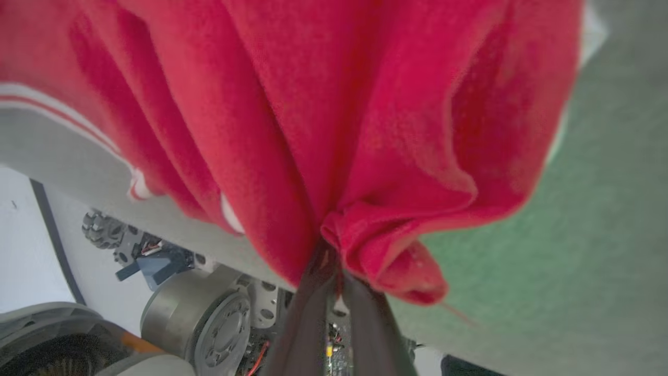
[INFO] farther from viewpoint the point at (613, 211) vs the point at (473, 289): point at (473, 289)
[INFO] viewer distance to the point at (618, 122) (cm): 6.5
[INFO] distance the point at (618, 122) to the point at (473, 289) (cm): 7.3
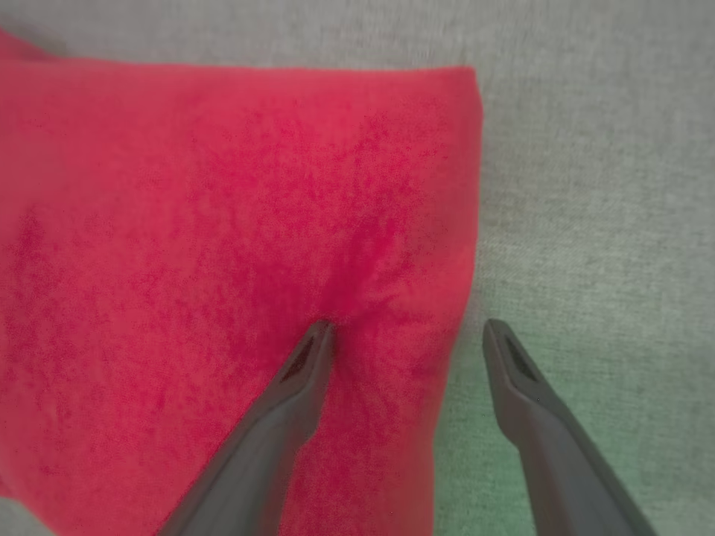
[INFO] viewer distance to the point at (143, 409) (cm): 12.1
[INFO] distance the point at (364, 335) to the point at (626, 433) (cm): 8.8
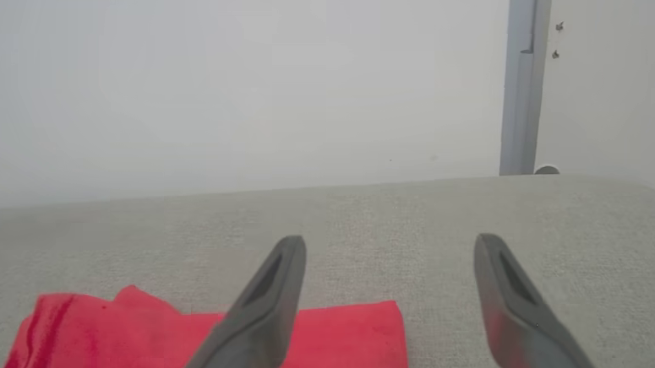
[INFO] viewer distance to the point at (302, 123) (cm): 65.1
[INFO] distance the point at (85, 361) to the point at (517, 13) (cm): 59.3
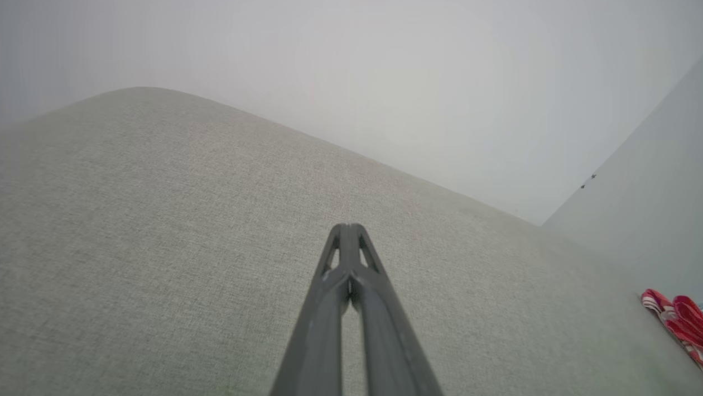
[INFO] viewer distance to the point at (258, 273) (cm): 22.6
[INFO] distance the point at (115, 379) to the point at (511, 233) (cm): 49.8
